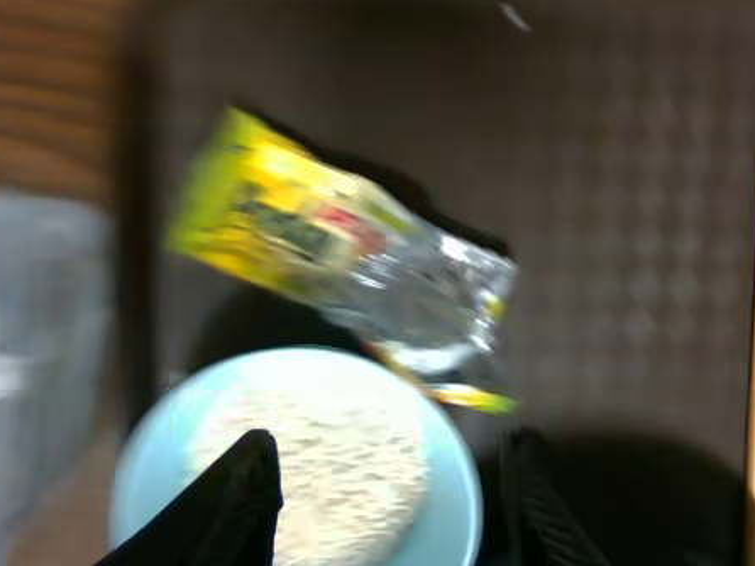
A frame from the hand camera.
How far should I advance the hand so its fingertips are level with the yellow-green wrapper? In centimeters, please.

About 11.7 cm along the axis.

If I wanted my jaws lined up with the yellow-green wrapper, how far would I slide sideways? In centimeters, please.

Probably 1.9 cm left.

